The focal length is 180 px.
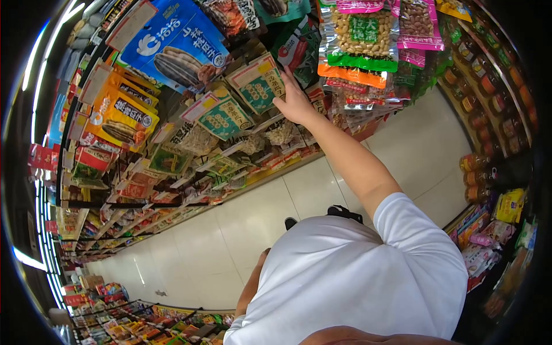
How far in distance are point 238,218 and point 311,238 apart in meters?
1.364

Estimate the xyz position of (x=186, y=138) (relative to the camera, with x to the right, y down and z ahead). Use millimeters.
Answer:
(-302, -120, 548)

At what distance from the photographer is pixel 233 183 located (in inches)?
46.41

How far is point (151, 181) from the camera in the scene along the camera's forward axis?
2.163ft

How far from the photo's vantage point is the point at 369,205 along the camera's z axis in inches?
12.73

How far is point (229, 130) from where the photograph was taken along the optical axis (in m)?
0.550

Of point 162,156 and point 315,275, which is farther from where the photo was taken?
point 162,156

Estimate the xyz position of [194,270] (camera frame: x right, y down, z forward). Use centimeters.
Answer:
(-105.6, 127.7, 191.6)

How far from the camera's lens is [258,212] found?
1.578m

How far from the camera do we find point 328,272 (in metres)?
0.246

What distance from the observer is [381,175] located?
31.7 centimetres

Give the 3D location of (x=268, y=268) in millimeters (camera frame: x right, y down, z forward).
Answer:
(-14, 211, 355)

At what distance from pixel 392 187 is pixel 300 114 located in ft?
0.884

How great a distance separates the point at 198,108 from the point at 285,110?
213 millimetres

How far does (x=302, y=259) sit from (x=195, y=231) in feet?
5.936

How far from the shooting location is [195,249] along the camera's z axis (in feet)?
5.910

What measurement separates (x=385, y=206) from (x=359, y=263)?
117 mm

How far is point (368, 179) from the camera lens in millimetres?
325

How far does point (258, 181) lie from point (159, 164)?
103.0 centimetres
